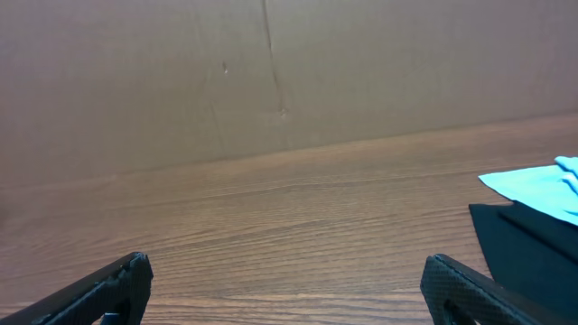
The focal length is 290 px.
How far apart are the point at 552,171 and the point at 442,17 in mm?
310

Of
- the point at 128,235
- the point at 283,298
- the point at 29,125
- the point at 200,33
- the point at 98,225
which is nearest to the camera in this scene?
the point at 283,298

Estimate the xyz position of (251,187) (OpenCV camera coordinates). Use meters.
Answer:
(-0.063, 0.047, 0.535)

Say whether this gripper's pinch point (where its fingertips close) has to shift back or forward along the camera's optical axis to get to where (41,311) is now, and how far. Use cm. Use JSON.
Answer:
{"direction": "back", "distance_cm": 3.7}

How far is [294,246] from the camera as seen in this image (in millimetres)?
372

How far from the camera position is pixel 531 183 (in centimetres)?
38.2

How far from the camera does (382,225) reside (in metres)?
0.373

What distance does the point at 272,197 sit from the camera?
1.599ft

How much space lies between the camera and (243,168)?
0.614 meters

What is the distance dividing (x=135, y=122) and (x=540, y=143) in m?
0.785

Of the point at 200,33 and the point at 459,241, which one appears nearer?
the point at 459,241

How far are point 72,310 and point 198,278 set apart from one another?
12.55 inches

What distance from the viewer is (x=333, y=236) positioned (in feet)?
1.219

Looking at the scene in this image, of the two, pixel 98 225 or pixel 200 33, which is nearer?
pixel 98 225

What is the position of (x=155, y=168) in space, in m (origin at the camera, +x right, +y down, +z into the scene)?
(-0.319, 0.017, 0.714)

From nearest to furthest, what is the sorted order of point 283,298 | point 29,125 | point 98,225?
point 283,298 → point 98,225 → point 29,125

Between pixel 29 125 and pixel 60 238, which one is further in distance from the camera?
pixel 29 125

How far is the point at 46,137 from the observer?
28.09 inches

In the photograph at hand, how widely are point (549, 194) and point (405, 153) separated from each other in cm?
21.1

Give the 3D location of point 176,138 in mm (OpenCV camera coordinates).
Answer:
(-253, -52, 674)

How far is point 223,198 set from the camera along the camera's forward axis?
517 mm

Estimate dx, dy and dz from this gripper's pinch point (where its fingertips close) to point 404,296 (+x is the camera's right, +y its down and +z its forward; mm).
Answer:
(113, 94, 183)

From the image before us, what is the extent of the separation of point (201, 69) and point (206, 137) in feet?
0.493

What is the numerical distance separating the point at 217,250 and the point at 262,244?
6.3 centimetres

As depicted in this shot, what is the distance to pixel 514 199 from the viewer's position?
36.3 centimetres

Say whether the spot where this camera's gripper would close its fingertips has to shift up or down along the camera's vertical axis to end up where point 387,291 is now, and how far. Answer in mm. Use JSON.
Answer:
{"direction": "down", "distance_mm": 93}

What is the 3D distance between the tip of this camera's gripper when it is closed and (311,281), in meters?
0.244
